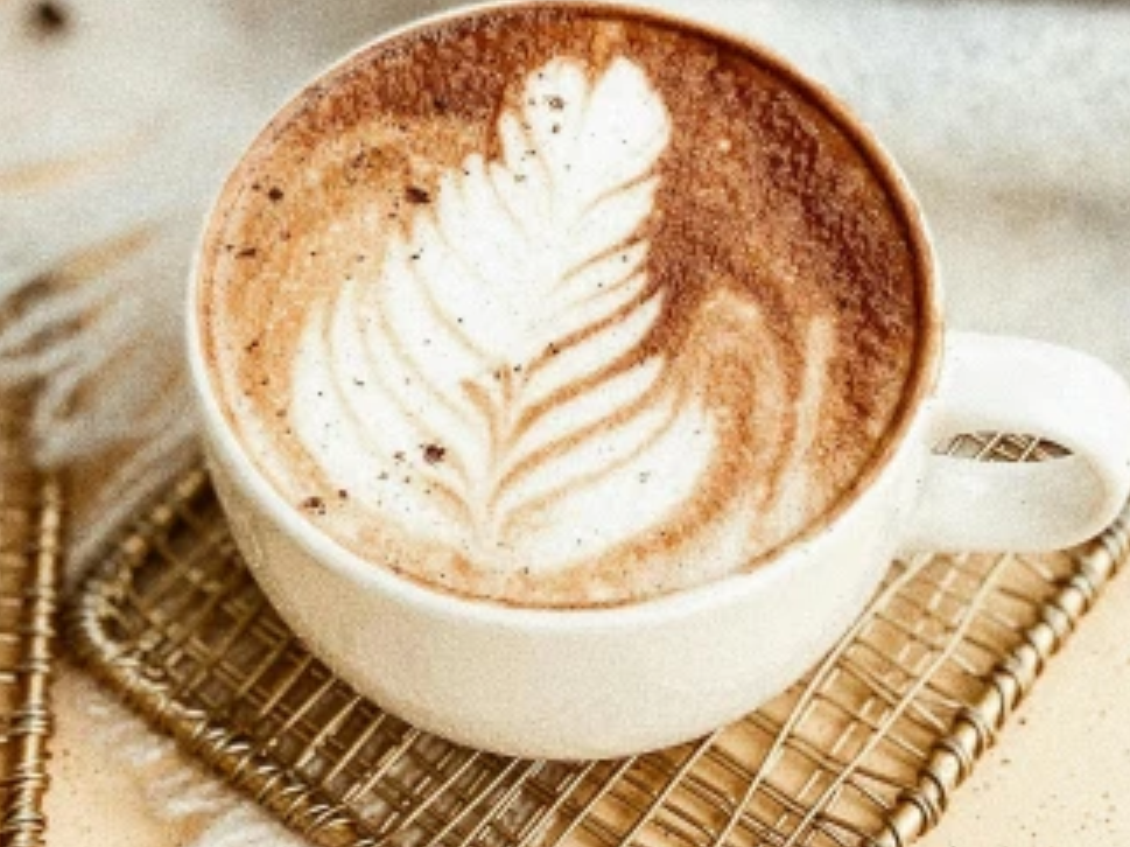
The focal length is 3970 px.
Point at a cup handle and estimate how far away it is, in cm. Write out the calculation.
Pixel: (1033, 414)
Endpoints: (904, 547), (1114, 372)
Size in pixels = sqrt((1114 - 904)^2 + (547 - 372)^2) = 273 px
True size ≈ 3.5 cm
Distance = focal length * true size / size in pixels = 3970 * 3.5 / 273 = 50.9 cm
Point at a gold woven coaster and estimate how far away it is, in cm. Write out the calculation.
Pixel: (617, 838)
Endpoints: (82, 649), (942, 806)
Size in pixels = sqrt((942 - 82)^2 + (806 - 649)^2) = 874 px
True size ≈ 11.9 cm
Distance = focal length * true size / size in pixels = 3970 * 11.9 / 874 = 54.1 cm
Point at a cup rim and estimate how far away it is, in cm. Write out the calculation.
Pixel: (641, 603)
Endpoints: (208, 442), (935, 260)
Size in pixels = sqrt((935 - 208)^2 + (442 - 260)^2) = 749 px
True size ≈ 9.3 cm
Distance = focal length * true size / size in pixels = 3970 * 9.3 / 749 = 49.3 cm
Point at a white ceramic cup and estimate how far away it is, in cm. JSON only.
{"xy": [722, 614], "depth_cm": 48.8}
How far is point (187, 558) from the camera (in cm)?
56.6
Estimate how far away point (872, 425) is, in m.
0.505
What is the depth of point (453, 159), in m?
0.536
